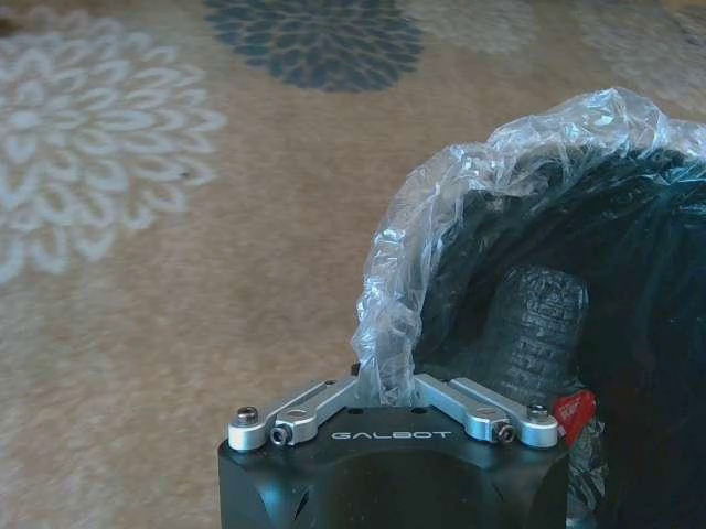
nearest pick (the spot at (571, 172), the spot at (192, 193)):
the spot at (571, 172)
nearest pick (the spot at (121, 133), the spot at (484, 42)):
the spot at (121, 133)
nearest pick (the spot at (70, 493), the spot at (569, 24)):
the spot at (70, 493)
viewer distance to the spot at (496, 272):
8.9 inches
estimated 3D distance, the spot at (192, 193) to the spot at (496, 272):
16.2 inches
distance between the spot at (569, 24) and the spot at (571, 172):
39.2 inches
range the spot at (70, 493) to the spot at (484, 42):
36.8 inches
